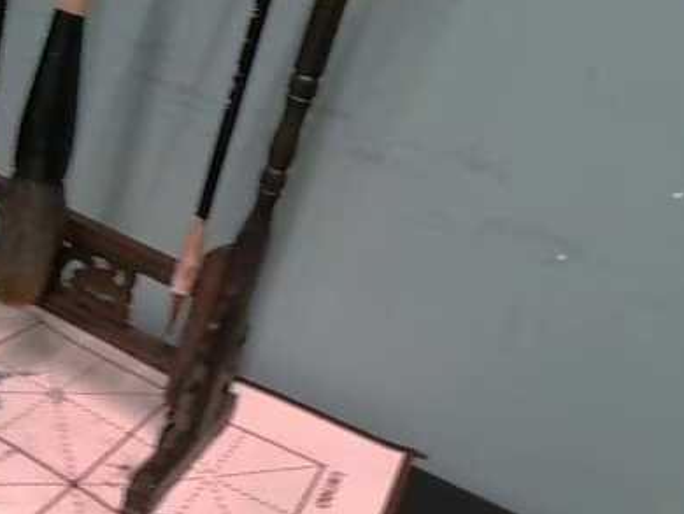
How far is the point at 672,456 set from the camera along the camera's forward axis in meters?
0.399

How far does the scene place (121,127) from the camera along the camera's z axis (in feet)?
1.406

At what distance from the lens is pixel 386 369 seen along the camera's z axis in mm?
427

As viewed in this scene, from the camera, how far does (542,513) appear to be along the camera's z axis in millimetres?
423

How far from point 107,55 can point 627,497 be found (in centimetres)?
40.9

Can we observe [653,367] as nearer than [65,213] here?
No

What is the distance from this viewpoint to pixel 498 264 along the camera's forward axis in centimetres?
39.7

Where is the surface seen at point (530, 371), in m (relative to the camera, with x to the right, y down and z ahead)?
(0.110, 0.067, 0.406)

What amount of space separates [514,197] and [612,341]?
0.321 ft

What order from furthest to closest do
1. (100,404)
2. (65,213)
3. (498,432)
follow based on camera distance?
1. (498,432)
2. (100,404)
3. (65,213)

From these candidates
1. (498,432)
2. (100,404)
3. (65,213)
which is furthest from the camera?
(498,432)

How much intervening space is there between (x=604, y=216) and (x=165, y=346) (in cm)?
23.9

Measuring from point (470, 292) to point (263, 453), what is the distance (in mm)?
150

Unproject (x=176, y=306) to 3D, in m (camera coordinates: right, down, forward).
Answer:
(-0.076, 0.023, 0.311)

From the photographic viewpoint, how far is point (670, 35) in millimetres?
354

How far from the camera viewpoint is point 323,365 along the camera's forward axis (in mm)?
436

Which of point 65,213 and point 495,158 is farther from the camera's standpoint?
point 495,158

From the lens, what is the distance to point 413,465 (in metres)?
0.437

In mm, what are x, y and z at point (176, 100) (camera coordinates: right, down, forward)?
(-100, -93, 417)

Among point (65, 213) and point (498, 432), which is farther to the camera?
point (498, 432)

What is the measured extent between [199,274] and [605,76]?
0.741 ft

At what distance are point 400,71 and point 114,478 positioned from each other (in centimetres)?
25.9

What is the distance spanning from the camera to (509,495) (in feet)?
1.395
